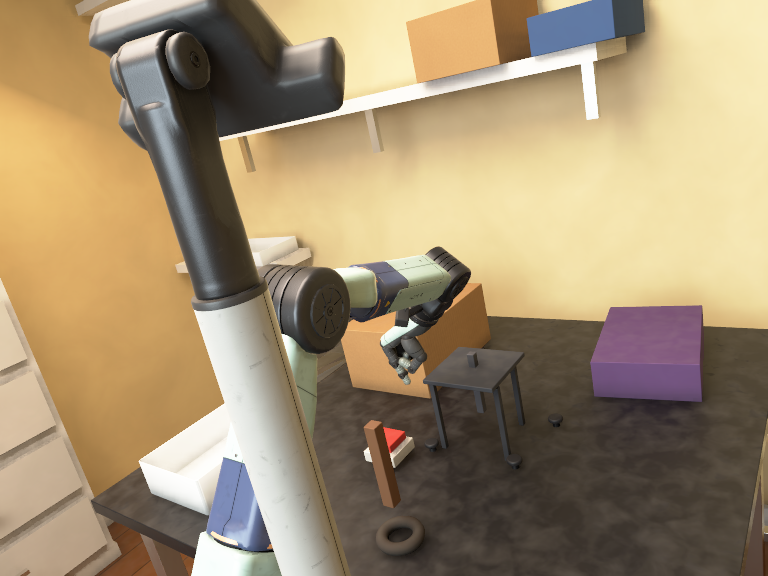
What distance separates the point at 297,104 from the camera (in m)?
0.408

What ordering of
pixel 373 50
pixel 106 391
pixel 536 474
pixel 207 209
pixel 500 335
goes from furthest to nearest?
pixel 106 391 → pixel 373 50 → pixel 500 335 → pixel 536 474 → pixel 207 209

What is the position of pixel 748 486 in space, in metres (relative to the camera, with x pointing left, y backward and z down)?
(-0.619, -1.012, 0.337)

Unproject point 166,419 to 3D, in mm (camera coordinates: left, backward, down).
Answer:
(1045, -2865, 632)

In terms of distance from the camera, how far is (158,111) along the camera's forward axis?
35.4 centimetres

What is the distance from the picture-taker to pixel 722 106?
1531mm

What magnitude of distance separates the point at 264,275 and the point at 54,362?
2.161 metres

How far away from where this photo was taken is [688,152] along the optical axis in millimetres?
1614

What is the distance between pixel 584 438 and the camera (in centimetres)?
123.5

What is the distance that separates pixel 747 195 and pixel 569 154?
1.592 feet

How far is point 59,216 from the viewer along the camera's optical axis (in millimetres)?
2458

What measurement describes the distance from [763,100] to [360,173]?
130.5cm

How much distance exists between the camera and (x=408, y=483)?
1218 mm

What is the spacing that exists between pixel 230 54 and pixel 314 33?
6.401ft

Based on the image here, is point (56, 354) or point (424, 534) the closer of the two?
point (424, 534)

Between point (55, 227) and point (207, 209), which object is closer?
point (207, 209)

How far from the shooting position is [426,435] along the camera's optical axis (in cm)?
137.1

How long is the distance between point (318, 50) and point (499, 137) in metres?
1.603

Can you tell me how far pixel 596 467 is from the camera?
1.141 m

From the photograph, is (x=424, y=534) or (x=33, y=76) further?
(x=33, y=76)

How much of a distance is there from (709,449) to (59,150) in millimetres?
2514

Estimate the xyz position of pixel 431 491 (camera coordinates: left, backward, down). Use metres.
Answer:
(-0.094, -1.178, 0.402)

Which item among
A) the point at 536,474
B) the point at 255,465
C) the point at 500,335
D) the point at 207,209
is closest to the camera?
the point at 207,209
